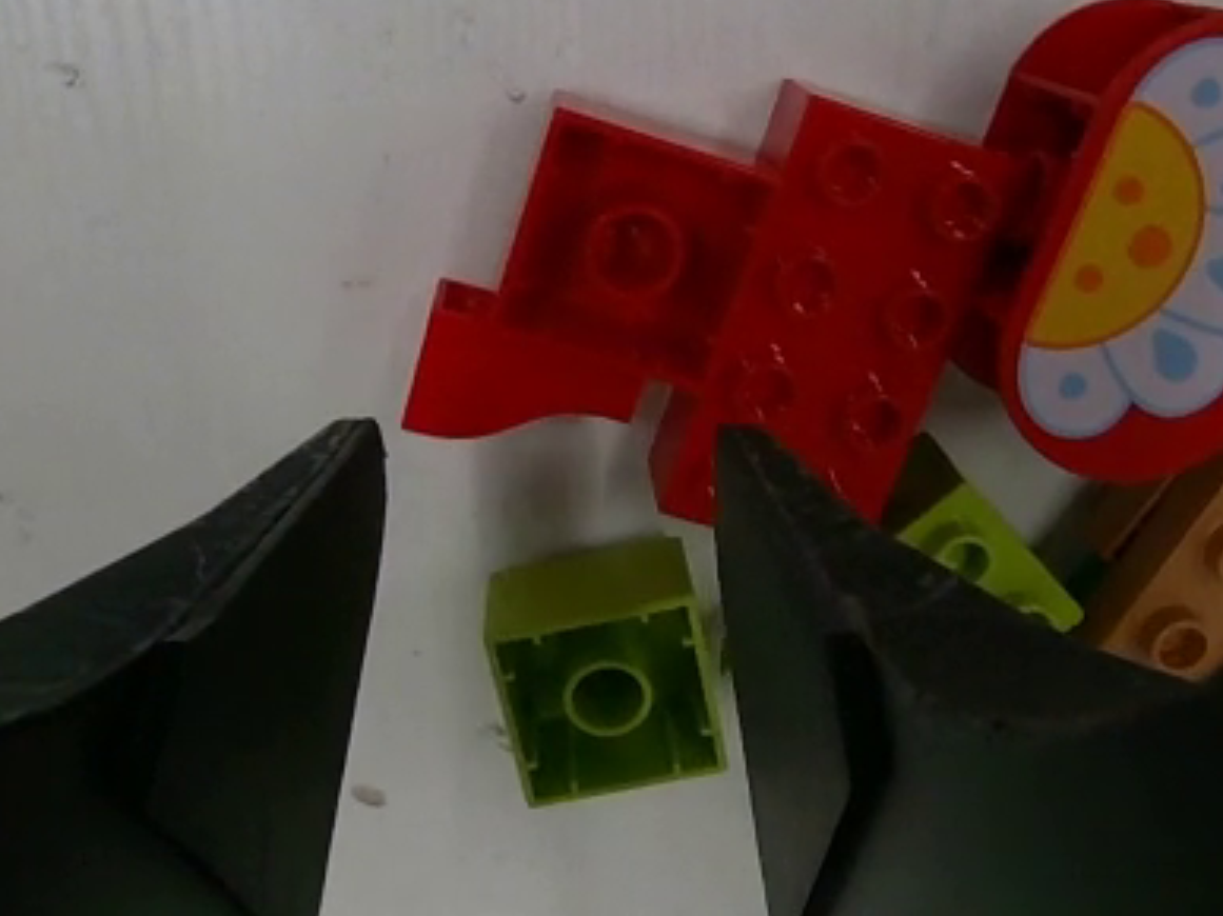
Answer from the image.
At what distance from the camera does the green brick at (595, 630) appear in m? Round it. 0.19 m
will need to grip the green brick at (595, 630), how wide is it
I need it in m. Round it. 0.03 m
